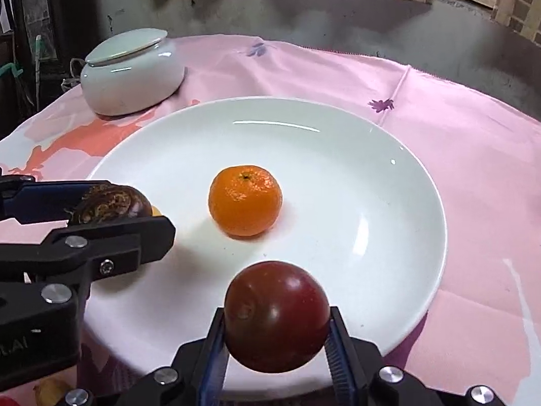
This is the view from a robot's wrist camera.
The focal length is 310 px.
1. When painting this scene from back to front, would the dark red fruit at pixel (276, 308) be painted after the mandarin at pixel (245, 198)?
(a) no
(b) yes
b
2. A laser rangefinder at the camera fires one pulse that strikes both the dark red fruit at pixel (276, 308) and the mandarin at pixel (245, 198). Does the reflection off the dark red fruit at pixel (276, 308) come back earlier?
(a) no
(b) yes
b
3. Taking the top-left corner as the origin, which would have the minimum y pixel coordinate, the dark red fruit at pixel (276, 308) or the mandarin at pixel (245, 198)?
(a) the mandarin
(b) the dark red fruit
a
